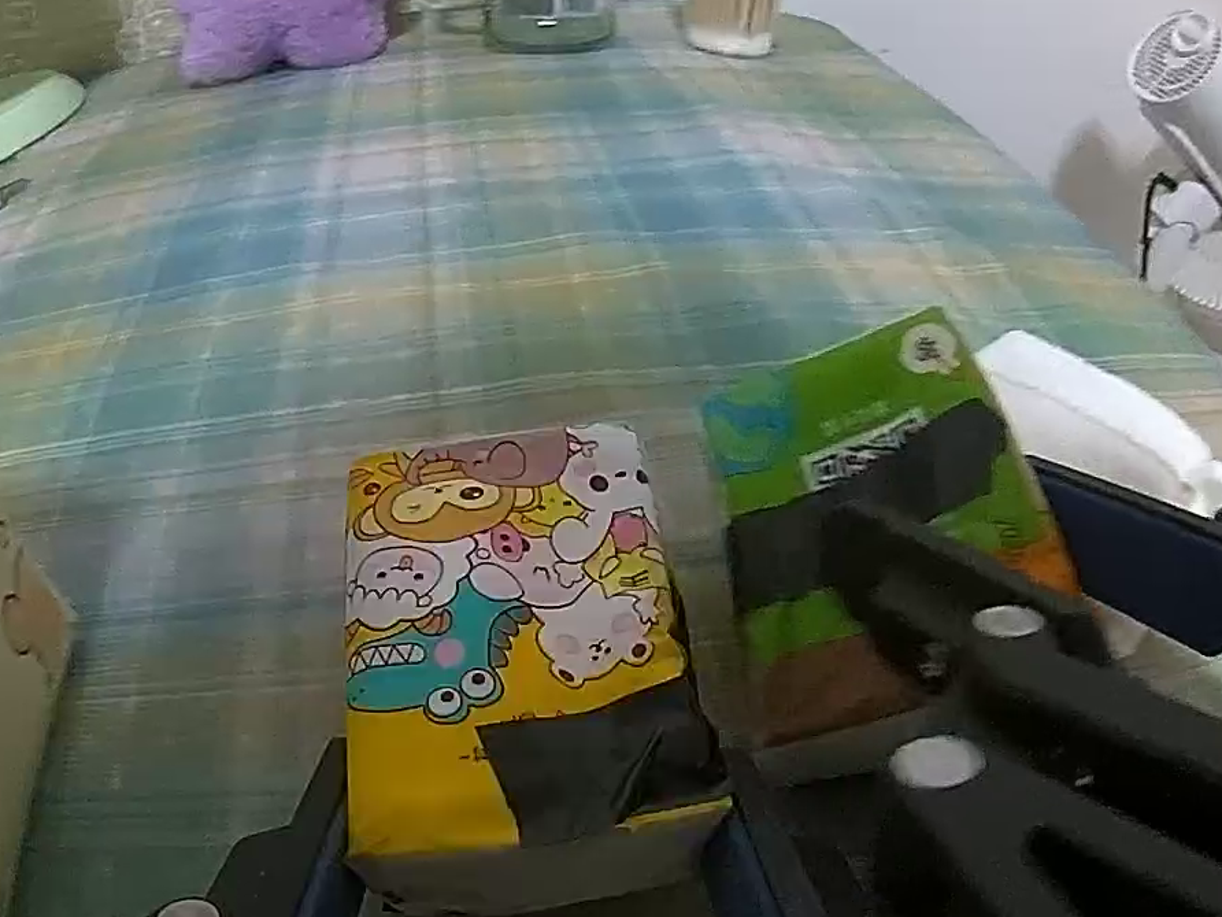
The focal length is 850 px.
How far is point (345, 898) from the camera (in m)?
0.095
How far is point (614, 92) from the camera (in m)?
0.354
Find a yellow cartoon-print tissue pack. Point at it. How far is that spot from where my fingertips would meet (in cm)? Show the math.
Where the fingertips would meet: pixel (529, 765), depth ≈ 13.1 cm
Yellow cartoon-print tissue pack: pixel (533, 758), depth ≈ 10.3 cm
Ahead = object depth - fingertip depth = 10.3 - 13.1 = -2.8 cm
Right of the fingertips ≈ 0.1 cm
Down from the fingertips ≈ -0.8 cm
Total distance = √(ahead² + right² + down²) = √((-2.8)² + 0.1² + (-0.8)²) = 2.9 cm
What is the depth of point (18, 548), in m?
0.133
